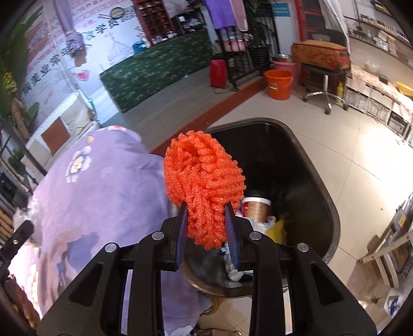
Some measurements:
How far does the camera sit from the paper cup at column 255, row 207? I'd say 37.4 cm.
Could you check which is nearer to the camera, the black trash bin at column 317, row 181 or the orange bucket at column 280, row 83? The black trash bin is closer to the camera.
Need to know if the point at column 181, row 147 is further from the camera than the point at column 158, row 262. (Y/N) Y
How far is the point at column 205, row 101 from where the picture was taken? It's 142.3 cm away.
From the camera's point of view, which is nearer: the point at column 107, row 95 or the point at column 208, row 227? The point at column 208, row 227 is in front.
